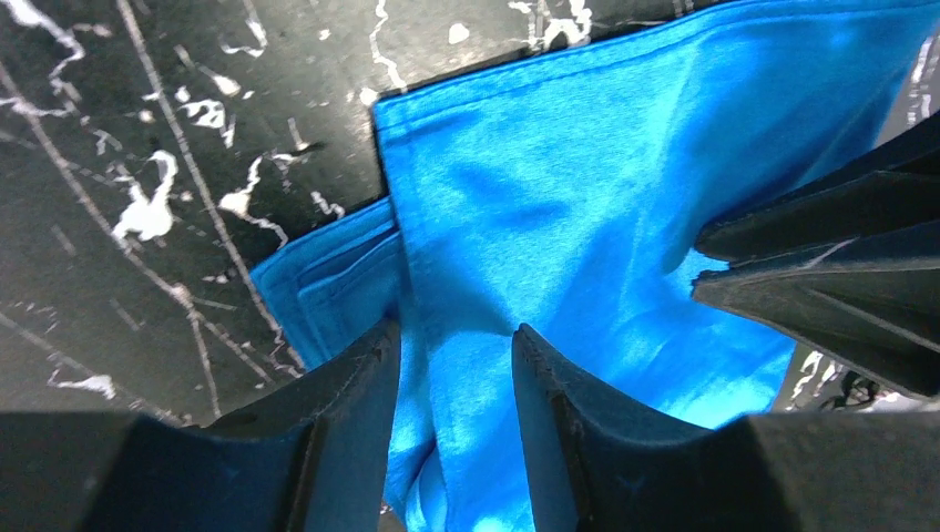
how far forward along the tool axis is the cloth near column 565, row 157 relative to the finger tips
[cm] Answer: 3.5 cm
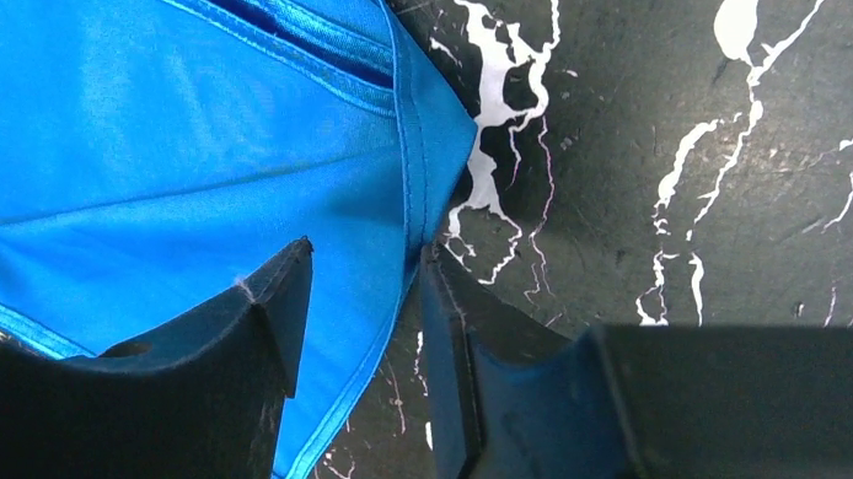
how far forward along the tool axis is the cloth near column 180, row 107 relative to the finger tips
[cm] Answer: 6.7 cm
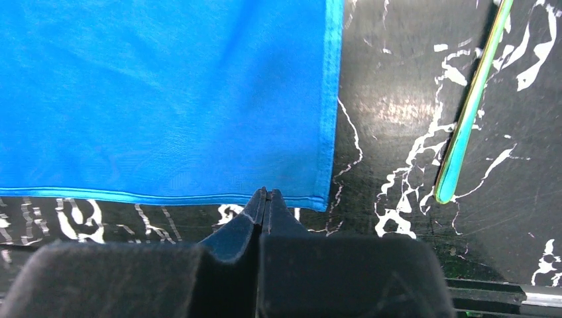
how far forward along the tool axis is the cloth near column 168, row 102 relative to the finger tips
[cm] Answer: 5.8 cm
